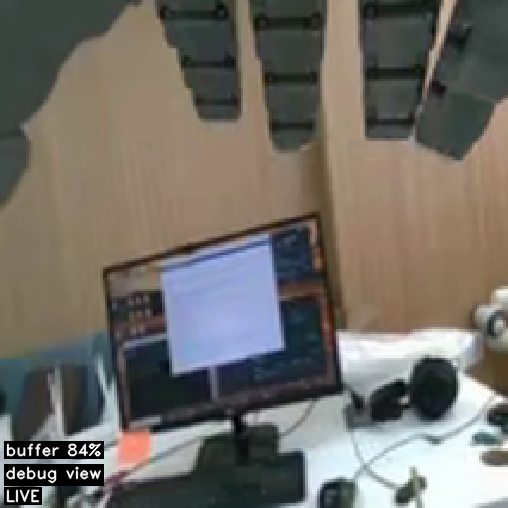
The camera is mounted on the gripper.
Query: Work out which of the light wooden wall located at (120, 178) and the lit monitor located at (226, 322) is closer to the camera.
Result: the lit monitor
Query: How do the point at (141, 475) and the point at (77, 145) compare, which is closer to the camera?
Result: the point at (141, 475)
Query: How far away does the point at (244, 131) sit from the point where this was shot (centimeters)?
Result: 268 cm
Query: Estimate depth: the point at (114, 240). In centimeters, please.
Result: 264 cm
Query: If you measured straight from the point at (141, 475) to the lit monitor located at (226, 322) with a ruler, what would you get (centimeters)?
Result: 35 cm
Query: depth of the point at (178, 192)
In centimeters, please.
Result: 266 cm
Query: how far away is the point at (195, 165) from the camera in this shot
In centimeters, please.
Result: 267 cm
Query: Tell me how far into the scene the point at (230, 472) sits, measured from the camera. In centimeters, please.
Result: 99 cm
